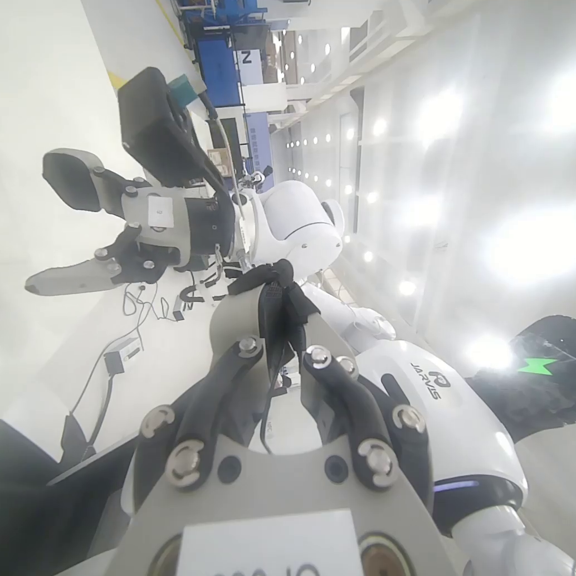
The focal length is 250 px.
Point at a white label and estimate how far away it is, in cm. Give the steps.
Pixel: (311, 550)
Edges: (181, 548), (357, 548)
Size in pixels = 357 − 181 = 176 px
Real size ≈ 3.4 cm
Distance from the camera = focal length × real size / size in pixels = 250 × 3.4 / 176 = 4.8 cm
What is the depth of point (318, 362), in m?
0.089
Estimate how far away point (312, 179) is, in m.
7.187
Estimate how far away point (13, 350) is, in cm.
27.7
